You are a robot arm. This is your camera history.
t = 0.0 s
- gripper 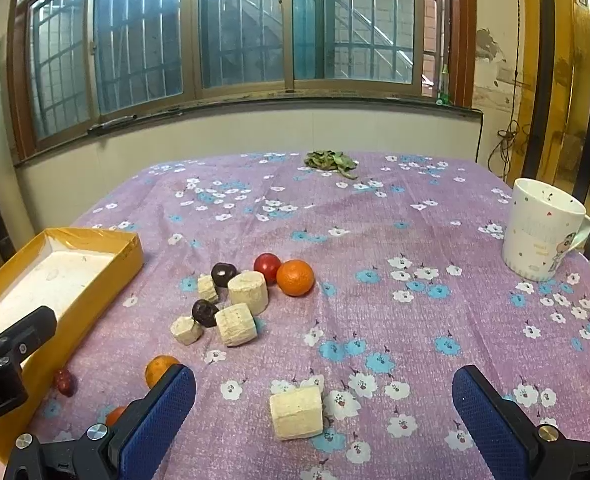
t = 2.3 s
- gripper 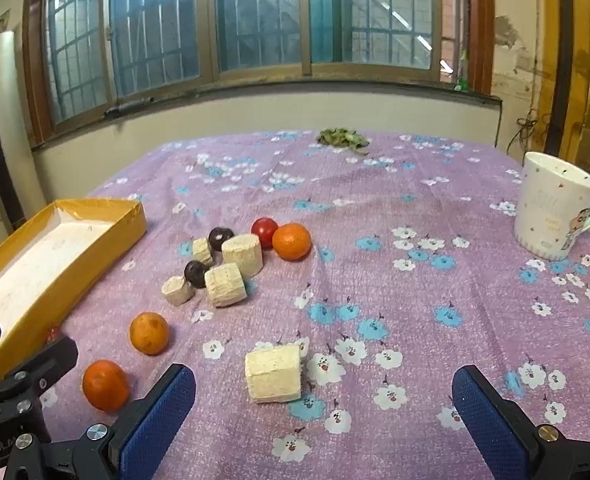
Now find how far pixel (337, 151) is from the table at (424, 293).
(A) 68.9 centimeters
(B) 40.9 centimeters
B
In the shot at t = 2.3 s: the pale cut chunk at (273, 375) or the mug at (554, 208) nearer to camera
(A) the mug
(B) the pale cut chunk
B
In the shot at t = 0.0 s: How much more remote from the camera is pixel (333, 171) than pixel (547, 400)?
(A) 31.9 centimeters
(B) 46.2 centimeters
B
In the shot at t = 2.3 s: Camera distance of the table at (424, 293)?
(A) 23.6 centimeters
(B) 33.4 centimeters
A
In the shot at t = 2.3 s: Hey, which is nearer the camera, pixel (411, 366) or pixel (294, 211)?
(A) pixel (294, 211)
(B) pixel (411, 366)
B
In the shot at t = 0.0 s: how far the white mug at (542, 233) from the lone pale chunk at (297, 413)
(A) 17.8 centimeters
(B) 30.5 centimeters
B
